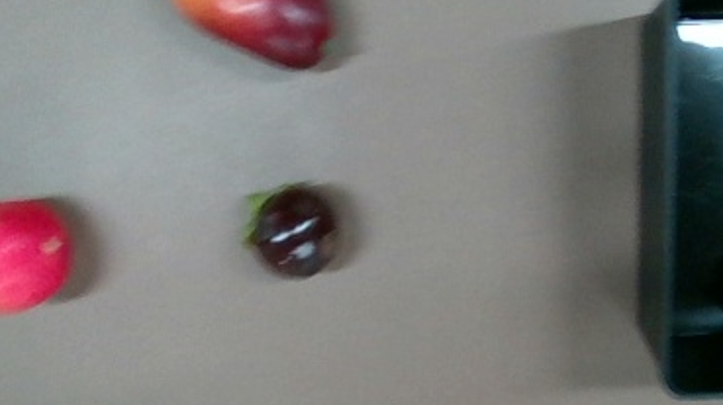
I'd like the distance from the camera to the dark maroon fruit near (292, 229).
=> 48.3 centimeters
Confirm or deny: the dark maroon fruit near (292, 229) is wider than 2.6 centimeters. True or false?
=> true
